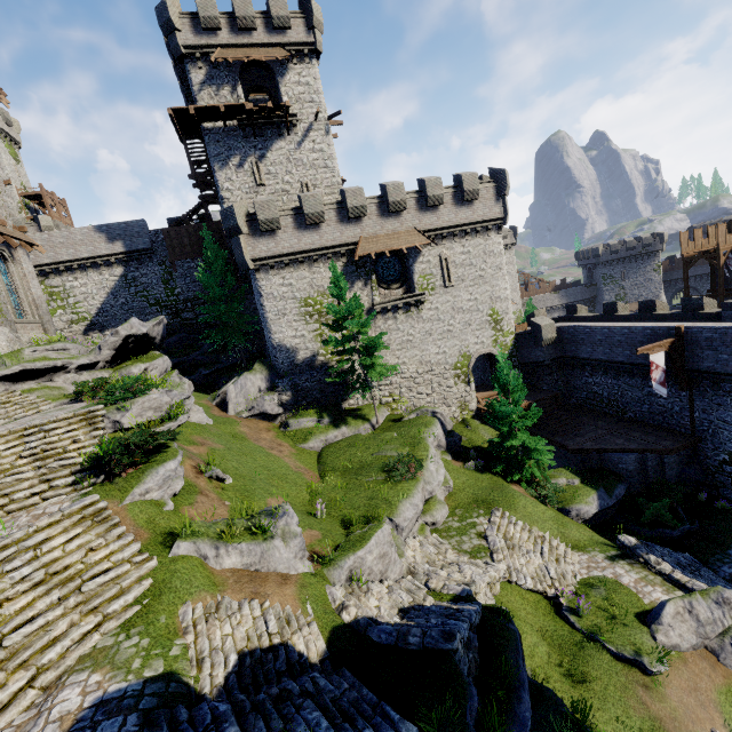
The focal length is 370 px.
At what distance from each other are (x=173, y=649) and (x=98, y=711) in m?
1.31

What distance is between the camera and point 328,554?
1236cm

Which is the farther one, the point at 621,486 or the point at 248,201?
the point at 248,201

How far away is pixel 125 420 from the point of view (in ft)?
43.9

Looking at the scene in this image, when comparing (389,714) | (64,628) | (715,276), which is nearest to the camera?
(389,714)

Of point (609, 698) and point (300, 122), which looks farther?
point (300, 122)

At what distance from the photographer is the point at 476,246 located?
94.3 feet

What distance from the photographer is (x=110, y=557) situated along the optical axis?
870cm

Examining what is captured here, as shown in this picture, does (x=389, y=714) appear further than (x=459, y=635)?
No

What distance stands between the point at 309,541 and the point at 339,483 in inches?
192

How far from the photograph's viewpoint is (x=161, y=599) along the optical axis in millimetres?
8078

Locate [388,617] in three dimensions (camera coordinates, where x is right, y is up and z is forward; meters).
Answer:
(0.60, -6.76, 9.86)

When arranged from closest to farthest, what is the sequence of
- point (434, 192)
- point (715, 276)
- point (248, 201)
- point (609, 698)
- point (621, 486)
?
1. point (609, 698)
2. point (621, 486)
3. point (434, 192)
4. point (248, 201)
5. point (715, 276)

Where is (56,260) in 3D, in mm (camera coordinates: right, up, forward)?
(-26825, 9173, 31734)

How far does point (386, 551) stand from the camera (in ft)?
42.0

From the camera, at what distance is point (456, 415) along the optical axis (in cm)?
2902

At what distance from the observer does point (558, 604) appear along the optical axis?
14320 mm

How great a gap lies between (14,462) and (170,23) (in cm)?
3046

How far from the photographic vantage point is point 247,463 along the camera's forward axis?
17109mm

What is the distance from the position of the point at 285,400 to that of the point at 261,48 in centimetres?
2646

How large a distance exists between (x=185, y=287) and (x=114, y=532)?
30662 millimetres

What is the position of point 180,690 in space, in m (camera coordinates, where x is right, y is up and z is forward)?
(-3.22, -5.61, 6.33)

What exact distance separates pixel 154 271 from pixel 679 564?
42.2m
